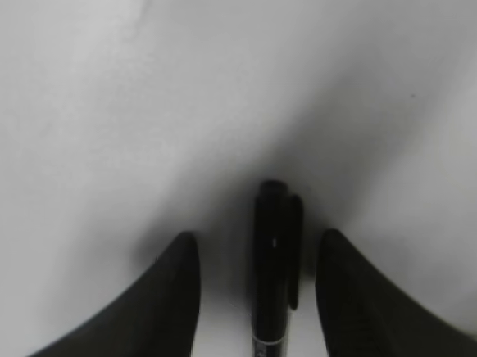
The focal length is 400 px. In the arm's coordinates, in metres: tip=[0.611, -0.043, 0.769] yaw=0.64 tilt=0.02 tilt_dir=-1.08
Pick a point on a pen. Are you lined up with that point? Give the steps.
Pen: at (272, 276)
Going straight down, the gripper lands at: (259, 264)
Offset right in the picture ≈ 0.003 m
Offset up in the picture ≈ 0.001 m
Picture right, in the arm's axes = (cos(yaw), sin(yaw)) = (cos(0.64), sin(0.64)) = (0.802, 0.597)
Picture up, in the arm's axes = (-sin(yaw), cos(yaw)) = (-0.597, 0.802)
Move = offset right · picture right + offset up · picture up = 0.003 · (0.802, 0.597) + 0.001 · (-0.597, 0.802) = (0.002, 0.003) m
New position = tip + move = (0.611, -0.043) + (0.002, 0.003) = (0.613, -0.040) m
Distance to move = √(0.002² + 0.003²) = 0.004 m
Lined up (within 0.02 m)? 0.004 < 0.02, so yes
